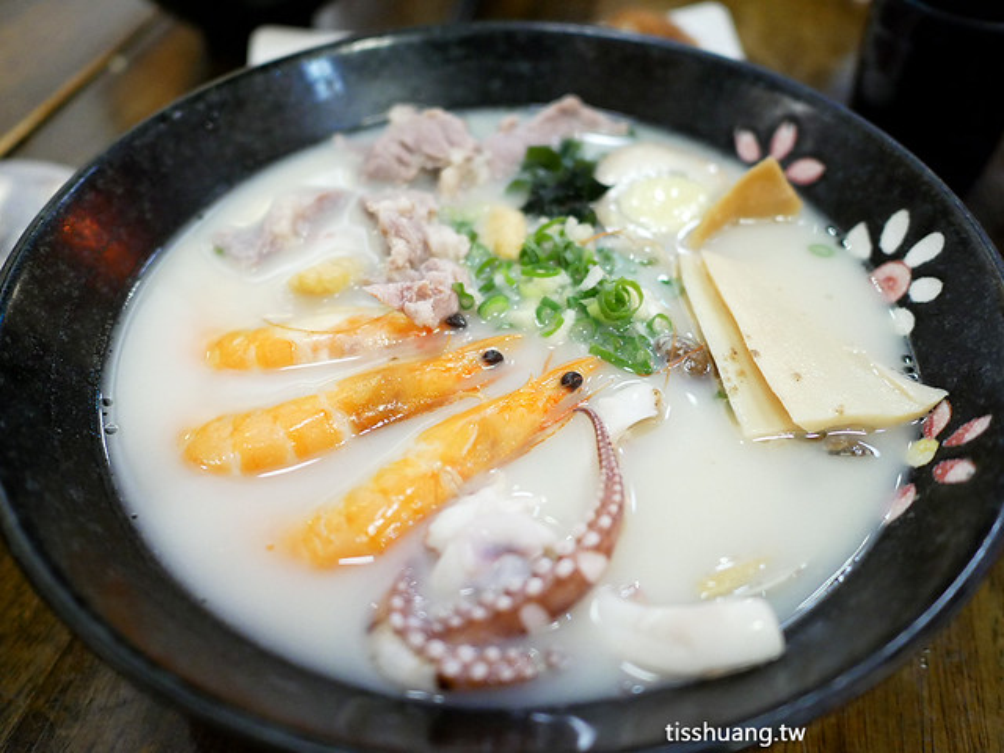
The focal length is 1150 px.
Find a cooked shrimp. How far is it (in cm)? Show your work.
Location: (339, 410)
Opposite edges: (189, 460), (518, 338)
Apparent span = √((518 − 189)² + (460 − 338)²) = 351 px
Physical span ≈ 8.0 cm
Distance = focal length × physical span ÷ apparent span = 1150 × 8.0 ÷ 351 = 26.2 cm
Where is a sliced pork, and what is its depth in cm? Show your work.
Location: (546, 130)
Opposite edges: (485, 149), (625, 121)
Apparent span = √((625 − 485)² + (149 − 121)²) = 143 px
Physical span ≈ 4.2 cm
Distance = focal length × physical span ÷ apparent span = 1150 × 4.2 ÷ 143 = 33.8 cm
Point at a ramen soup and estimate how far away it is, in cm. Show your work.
Location: (509, 405)
Opposite edges: (113, 405), (929, 405)
Apparent span = 929 − 113 = 816 px
Physical span ≈ 18.7 cm
Distance = focal length × physical span ÷ apparent span = 1150 × 18.7 ÷ 816 = 26.4 cm
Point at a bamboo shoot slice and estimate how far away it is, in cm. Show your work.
Location: (813, 360)
Opposite edges: (703, 256), (901, 422)
Apparent span = √((901 − 703)² + (422 − 256)²) = 258 px
Physical span ≈ 5.9 cm
Distance = focal length × physical span ÷ apparent span = 1150 × 5.9 ÷ 258 = 26.3 cm
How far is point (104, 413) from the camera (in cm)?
26.6
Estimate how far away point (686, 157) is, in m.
0.333
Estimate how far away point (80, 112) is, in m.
0.381
